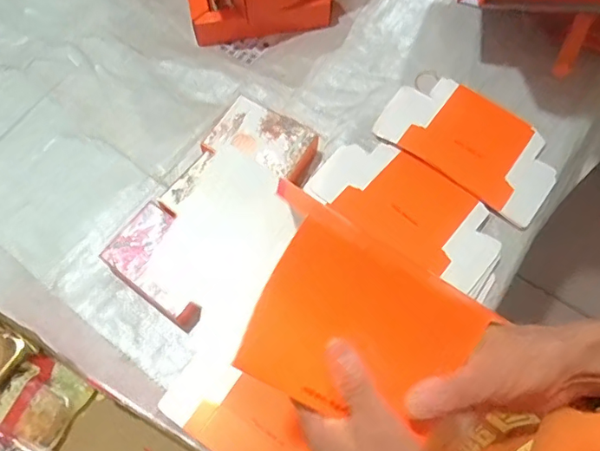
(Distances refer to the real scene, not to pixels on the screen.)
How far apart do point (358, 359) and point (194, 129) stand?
555 mm

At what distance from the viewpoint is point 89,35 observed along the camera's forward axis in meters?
0.823

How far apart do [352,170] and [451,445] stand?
431 mm

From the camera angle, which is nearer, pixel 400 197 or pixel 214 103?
pixel 400 197

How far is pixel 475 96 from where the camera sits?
77.2cm

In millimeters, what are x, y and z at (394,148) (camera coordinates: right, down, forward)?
(136, -111, 751)

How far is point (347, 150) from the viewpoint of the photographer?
2.484 ft

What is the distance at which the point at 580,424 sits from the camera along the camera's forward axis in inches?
10.61

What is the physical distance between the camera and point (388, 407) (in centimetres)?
28.4

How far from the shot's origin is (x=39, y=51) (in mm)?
814

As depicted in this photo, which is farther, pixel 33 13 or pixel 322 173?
pixel 33 13

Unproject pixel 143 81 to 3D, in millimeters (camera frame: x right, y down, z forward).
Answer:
(-239, -220, 792)

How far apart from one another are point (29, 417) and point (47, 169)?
0.339m

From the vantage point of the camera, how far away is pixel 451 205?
71.7cm

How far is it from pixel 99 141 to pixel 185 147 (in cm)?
13.0

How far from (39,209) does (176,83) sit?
0.268 metres

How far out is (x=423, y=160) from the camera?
73.8 centimetres

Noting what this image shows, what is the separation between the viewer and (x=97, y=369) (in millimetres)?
645

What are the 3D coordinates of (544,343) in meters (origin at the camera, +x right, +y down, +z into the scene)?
(0.143, 0.069, 0.303)

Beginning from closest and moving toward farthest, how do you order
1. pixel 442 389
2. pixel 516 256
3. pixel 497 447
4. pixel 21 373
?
pixel 442 389 < pixel 497 447 < pixel 21 373 < pixel 516 256

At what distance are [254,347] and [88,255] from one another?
48.4 centimetres

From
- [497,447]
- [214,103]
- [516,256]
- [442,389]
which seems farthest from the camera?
[214,103]

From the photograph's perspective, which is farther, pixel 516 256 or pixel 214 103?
pixel 214 103
